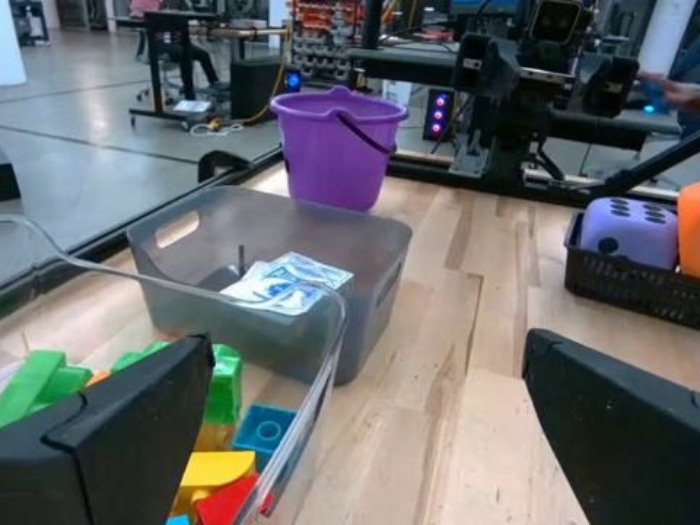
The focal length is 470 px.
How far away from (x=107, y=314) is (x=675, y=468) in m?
0.40

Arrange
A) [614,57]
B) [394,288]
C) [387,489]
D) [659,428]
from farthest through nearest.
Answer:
[614,57] → [394,288] → [387,489] → [659,428]

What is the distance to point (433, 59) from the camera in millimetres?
1228

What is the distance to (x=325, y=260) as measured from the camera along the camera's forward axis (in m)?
0.44

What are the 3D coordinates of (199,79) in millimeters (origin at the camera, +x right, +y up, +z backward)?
(-1719, 2078, -5291)

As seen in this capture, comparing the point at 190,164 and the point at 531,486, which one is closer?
the point at 531,486

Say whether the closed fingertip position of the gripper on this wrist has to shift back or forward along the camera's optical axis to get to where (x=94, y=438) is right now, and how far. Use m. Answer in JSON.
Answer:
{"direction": "back", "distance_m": 0.048}

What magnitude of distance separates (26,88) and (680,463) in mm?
6403

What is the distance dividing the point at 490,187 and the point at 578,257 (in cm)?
30.8

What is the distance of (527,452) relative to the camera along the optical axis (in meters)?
0.29

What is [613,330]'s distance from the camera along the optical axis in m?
0.42

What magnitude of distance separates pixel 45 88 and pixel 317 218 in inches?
236.86

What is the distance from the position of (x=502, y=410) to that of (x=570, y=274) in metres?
0.21

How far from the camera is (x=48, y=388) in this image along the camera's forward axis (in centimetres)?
26.2

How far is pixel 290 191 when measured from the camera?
60.7cm

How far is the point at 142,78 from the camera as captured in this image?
5.58 meters

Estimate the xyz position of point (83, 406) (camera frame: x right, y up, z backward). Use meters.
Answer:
(-0.040, -0.021, -0.068)

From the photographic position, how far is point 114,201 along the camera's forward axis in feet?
9.65

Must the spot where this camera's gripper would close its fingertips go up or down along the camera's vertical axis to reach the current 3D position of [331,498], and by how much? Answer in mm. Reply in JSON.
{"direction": "down", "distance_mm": 107}

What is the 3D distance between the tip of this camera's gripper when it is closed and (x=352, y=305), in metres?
0.20

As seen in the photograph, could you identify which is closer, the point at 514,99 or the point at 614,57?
the point at 614,57

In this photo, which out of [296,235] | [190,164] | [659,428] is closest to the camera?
[659,428]

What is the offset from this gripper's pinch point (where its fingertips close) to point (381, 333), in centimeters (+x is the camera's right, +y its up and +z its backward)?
(2.0, -3.7, -27.5)

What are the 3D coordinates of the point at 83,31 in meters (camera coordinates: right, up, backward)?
(-3.778, 3.279, -6.504)

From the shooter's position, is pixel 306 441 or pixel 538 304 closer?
pixel 306 441

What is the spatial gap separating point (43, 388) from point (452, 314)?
0.32m

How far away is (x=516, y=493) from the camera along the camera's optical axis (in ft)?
0.86
